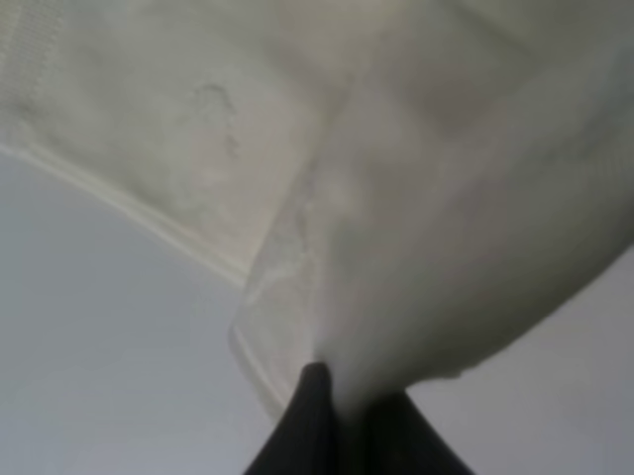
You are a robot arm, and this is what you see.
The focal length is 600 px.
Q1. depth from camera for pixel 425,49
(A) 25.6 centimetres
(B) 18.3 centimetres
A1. B

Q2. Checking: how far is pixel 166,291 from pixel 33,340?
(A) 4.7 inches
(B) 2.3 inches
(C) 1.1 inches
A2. B

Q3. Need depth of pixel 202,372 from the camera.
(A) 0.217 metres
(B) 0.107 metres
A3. A

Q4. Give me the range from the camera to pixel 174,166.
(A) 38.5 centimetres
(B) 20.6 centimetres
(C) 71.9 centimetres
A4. B

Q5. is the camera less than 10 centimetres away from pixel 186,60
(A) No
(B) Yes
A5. A

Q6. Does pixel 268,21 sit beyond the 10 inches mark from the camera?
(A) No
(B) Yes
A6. A

